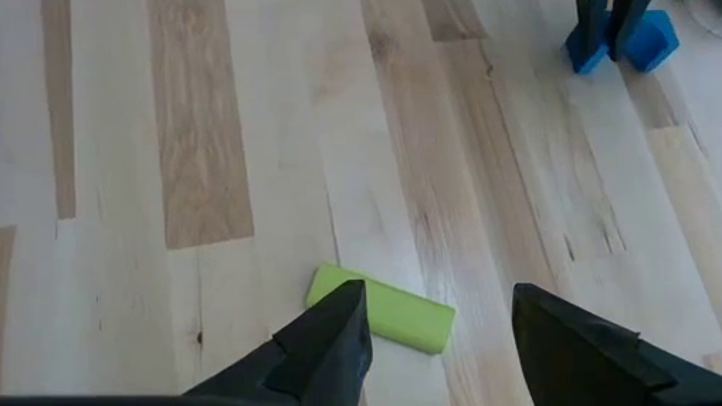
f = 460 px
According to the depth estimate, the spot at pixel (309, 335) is 76 mm from the camera.
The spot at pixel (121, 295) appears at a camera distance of 243 mm.
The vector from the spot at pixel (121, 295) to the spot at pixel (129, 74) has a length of 131 mm.
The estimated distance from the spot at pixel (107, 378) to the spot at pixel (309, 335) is 201 mm.
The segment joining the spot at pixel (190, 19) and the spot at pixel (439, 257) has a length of 214 mm.
